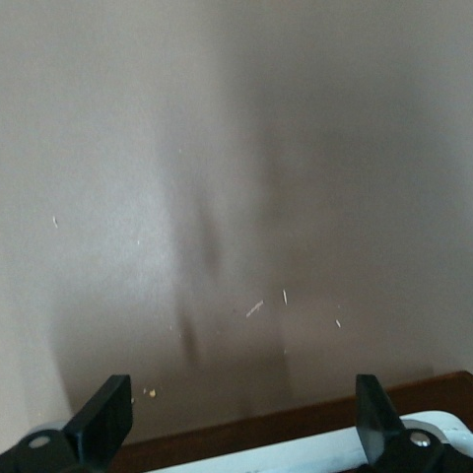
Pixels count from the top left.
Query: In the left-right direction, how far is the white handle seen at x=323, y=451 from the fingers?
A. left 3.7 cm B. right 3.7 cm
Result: B. right 3.7 cm
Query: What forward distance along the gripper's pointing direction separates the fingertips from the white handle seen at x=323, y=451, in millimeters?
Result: 12 mm
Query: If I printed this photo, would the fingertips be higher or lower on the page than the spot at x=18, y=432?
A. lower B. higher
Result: B. higher
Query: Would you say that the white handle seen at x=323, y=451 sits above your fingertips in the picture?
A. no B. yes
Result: A. no
